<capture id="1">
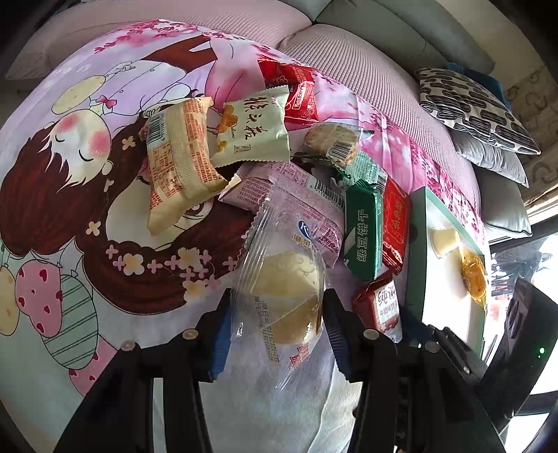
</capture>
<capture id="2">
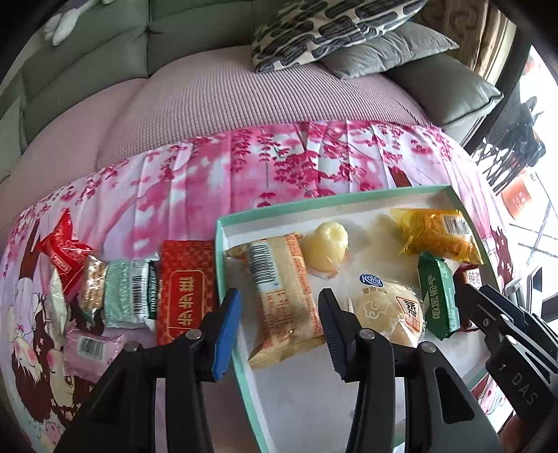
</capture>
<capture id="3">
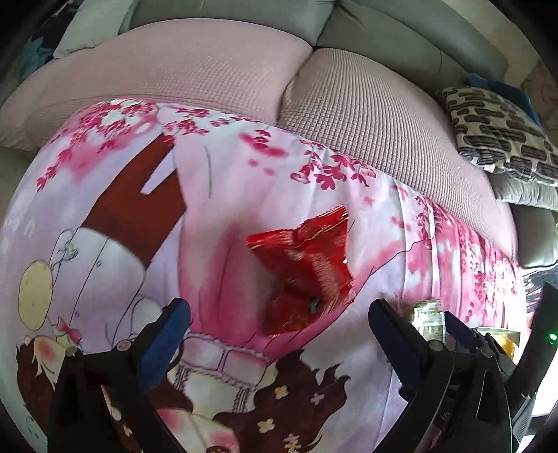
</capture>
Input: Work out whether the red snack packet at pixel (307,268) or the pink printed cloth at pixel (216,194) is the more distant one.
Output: pink printed cloth
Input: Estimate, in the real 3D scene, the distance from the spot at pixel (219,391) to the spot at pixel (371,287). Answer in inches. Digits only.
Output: 6
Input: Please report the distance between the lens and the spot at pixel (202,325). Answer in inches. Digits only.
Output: 5
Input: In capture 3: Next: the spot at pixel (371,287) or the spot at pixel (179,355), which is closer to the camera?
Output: spot at pixel (179,355)
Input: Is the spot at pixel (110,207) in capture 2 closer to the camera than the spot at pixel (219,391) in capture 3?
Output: nope
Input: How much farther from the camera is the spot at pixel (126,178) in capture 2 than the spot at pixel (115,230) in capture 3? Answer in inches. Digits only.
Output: 4
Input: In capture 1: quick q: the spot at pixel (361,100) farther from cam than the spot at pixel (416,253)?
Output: yep
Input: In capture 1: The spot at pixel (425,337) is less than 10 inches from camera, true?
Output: yep
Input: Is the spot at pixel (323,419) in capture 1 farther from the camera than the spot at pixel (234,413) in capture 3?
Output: yep
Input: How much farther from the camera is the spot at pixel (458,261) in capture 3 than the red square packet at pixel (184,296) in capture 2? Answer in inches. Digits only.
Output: 2
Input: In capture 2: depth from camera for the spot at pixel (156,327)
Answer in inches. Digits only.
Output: 6
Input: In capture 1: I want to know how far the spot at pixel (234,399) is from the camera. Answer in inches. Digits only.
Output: 5
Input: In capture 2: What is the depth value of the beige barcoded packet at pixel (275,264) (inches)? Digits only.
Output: 6
